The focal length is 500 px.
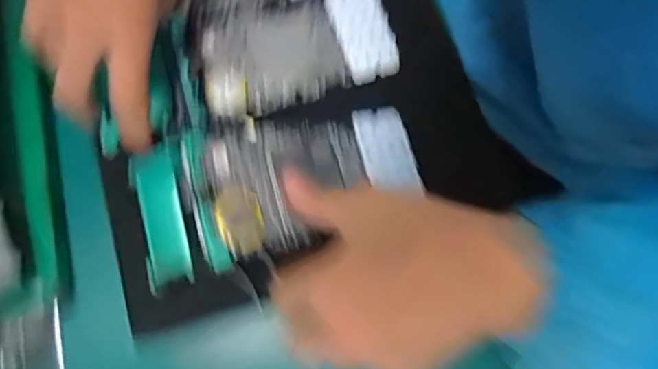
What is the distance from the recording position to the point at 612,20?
0.820ft

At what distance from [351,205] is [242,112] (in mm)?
108

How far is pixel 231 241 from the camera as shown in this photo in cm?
26.1

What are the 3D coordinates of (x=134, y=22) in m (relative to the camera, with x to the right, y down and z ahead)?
(-0.102, -0.085, 0.260)

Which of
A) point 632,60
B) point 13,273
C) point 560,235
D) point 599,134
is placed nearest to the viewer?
point 560,235

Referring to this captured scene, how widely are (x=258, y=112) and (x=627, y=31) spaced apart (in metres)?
0.209

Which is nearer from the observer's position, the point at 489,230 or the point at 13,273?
the point at 489,230

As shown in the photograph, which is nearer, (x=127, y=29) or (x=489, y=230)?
(x=489, y=230)

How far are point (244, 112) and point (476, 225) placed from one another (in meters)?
0.164

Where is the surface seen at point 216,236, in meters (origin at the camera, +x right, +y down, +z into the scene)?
(-0.059, 0.027, 0.262)

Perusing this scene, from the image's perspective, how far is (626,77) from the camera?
271mm

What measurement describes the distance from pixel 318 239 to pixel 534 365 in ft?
0.396

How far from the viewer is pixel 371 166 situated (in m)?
0.304

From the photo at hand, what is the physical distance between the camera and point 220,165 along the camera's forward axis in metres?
0.272

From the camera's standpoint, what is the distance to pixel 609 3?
0.243 m

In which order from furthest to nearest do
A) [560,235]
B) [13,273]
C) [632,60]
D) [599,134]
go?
[599,134], [13,273], [632,60], [560,235]

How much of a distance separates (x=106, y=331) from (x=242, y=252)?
0.142m

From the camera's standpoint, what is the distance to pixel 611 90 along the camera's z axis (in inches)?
11.35

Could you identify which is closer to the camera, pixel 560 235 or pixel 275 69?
pixel 560 235

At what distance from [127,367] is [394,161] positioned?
22.7cm

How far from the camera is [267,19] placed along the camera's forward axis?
334mm

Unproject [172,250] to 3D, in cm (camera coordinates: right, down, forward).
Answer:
(-9.5, 4.0, 30.0)

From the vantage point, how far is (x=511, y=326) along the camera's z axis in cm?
21.5
